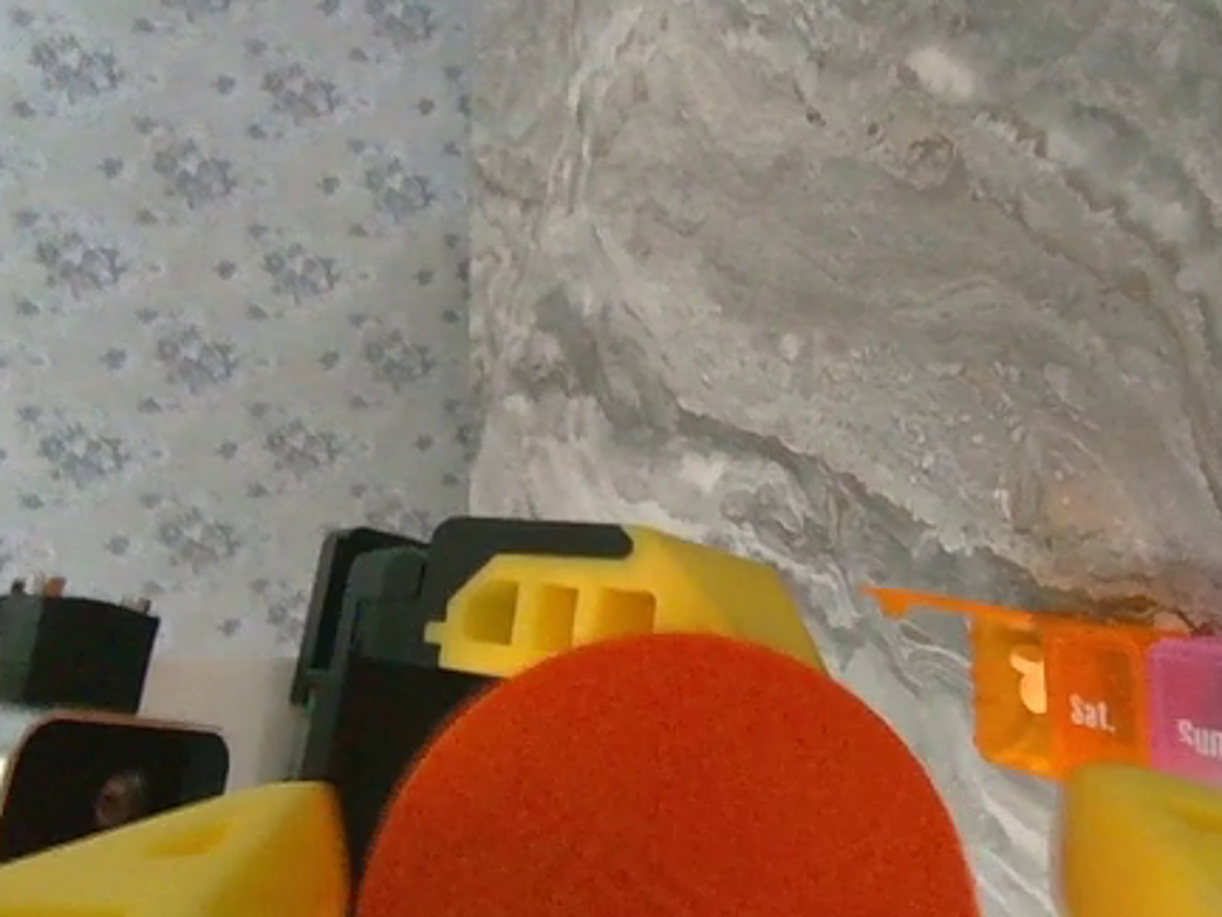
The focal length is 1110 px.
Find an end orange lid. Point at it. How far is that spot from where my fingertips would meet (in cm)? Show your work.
Where the fingertips would meet: at (698, 827), depth: about 9.3 cm
End orange lid: at (666, 861), depth: about 8.4 cm
Ahead = object depth - fingertip depth = 8.4 - 9.3 = -0.9 cm
Right of the fingertips: about -0.3 cm
Down from the fingertips: about -0.1 cm
Total distance = sqrt(ahead^2 + right^2 + down^2) = sqrt((-0.9)^2 + (-0.3)^2 + (-0.1)^2) = 1.0 cm
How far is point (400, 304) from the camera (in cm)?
75.9
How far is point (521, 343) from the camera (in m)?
0.638
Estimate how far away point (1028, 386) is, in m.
0.308
